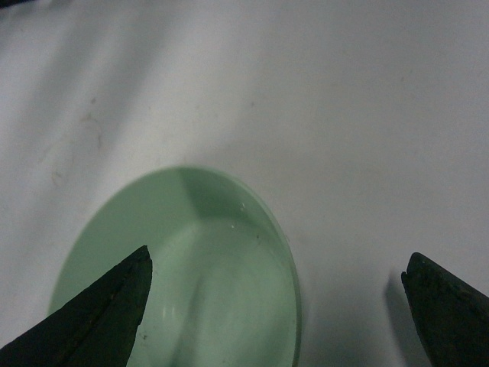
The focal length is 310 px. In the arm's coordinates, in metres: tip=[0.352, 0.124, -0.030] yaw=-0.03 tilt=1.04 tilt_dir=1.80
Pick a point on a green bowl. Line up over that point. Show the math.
Green bowl: pixel (207, 267)
Where the gripper would land: (311, 283)
Offset right in the picture ≈ -0.055 m
Offset up in the picture ≈ 0.011 m
Picture right, in the arm's axes = (cos(yaw), sin(yaw)) = (cos(-0.03), sin(-0.03)) = (1.000, -0.030)
Picture up, in the arm's axes = (-sin(yaw), cos(yaw)) = (0.030, 1.000)
Move = offset right * picture right + offset up * picture up = -0.055 * (1.000, -0.030) + 0.011 * (0.030, 1.000) = (-0.055, 0.013) m
Goal = tip + move = (0.352, 0.124) + (-0.055, 0.013) = (0.297, 0.137) m
Distance to move = sqrt((-0.055)^2 + 0.013^2) = 0.057 m
Lined up to begin with (within 0.02 m)? 0.057 >= 0.02, so no
